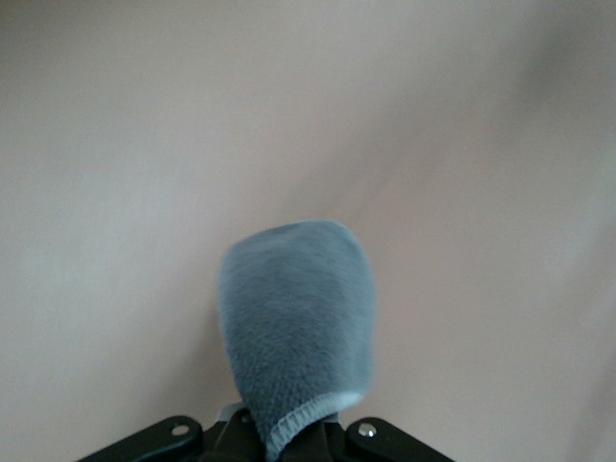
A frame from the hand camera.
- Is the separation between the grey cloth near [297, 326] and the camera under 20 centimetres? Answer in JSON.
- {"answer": true}
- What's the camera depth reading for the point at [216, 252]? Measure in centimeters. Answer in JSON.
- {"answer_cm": 42.3}
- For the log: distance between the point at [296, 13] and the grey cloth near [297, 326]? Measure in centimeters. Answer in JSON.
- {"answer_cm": 45.4}
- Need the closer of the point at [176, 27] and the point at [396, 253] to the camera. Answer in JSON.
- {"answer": "point at [176, 27]"}
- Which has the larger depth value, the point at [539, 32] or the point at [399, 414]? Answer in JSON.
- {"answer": "point at [539, 32]"}
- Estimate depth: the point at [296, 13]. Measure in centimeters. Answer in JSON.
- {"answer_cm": 47.4}
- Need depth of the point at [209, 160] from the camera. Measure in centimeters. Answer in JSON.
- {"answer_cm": 42.8}
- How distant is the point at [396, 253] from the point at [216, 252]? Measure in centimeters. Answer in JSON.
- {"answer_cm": 22.6}
